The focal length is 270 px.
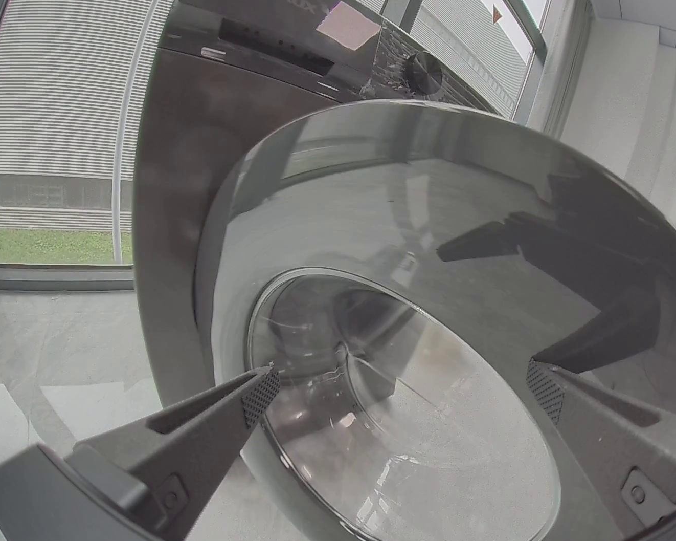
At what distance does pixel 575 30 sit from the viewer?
3.497 feet

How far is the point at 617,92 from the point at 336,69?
10.028 feet

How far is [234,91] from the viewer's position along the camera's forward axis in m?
0.214

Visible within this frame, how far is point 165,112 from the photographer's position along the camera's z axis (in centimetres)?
19.8

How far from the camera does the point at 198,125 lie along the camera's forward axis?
218mm

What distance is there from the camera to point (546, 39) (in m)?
1.174

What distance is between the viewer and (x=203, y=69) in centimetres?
19.0

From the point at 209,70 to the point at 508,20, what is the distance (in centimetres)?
204.8

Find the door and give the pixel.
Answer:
(400, 336)

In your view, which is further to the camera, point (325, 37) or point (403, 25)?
point (403, 25)

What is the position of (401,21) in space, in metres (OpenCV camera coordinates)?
(0.199, -0.966, 0.742)

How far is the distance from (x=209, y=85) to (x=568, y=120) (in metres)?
3.019

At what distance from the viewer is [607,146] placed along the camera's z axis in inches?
57.55

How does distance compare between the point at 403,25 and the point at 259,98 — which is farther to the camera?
the point at 403,25

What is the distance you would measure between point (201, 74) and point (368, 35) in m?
0.181

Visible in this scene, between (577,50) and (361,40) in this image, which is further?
(577,50)

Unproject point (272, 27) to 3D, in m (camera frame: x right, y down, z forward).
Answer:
(-0.073, -0.215, 0.184)

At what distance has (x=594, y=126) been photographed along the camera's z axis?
149.9 cm
